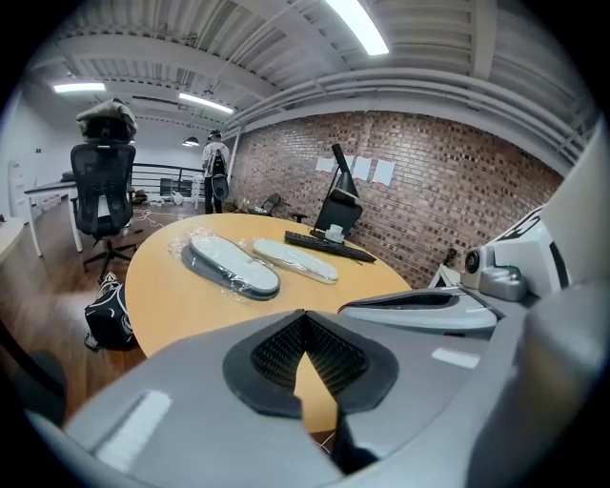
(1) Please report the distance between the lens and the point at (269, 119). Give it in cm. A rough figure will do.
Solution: Around 288 centimetres.
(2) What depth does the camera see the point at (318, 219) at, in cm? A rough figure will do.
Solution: Around 175 centimetres.
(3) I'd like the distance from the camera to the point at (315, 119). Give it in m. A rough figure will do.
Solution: Around 2.07 metres.
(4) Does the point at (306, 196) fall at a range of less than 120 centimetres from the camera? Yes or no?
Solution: No.
